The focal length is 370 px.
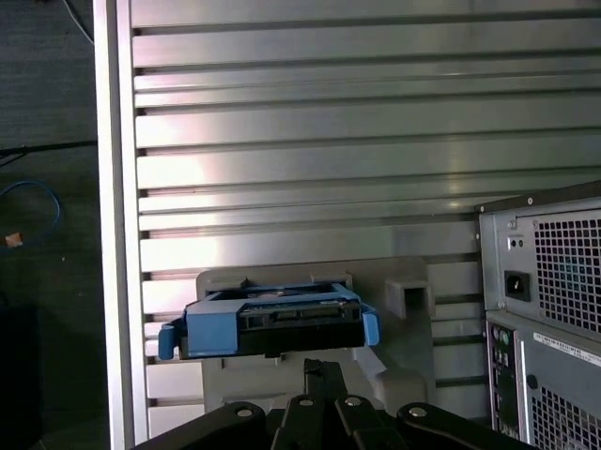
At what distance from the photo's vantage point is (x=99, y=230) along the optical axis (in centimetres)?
115.7

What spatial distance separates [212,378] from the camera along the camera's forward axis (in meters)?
0.340

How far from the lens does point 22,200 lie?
1.159 m

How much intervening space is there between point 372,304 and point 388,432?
0.880ft

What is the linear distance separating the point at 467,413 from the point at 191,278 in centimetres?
29.5

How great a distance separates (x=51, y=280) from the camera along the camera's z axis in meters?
1.148

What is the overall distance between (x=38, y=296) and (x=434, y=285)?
1.240 m

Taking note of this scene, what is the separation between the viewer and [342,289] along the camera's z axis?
0.906ft

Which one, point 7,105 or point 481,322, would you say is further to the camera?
point 7,105

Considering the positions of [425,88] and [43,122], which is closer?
[425,88]

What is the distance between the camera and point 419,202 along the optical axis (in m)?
0.361

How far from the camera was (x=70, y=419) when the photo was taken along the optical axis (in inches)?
44.40

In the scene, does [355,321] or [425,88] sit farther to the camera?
[425,88]

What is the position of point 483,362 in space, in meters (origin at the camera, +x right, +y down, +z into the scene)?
(0.176, 0.128, 0.356)

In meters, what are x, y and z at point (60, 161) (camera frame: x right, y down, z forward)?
(-0.763, -0.216, 1.167)

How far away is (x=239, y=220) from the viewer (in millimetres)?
356

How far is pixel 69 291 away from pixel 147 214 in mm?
999

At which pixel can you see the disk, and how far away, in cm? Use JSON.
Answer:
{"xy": [272, 323], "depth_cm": 19.9}
